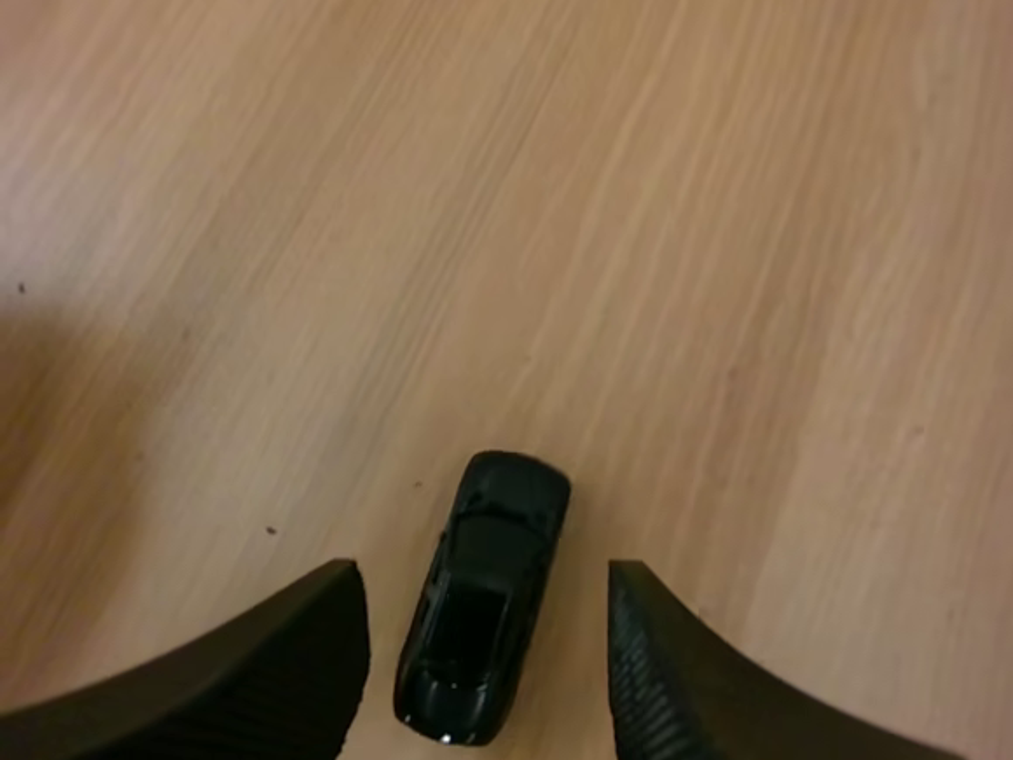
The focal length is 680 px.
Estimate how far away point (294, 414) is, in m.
0.185
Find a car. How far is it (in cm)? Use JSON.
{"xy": [467, 642], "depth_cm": 14.9}
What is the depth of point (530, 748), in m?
0.164
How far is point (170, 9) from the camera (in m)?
0.220
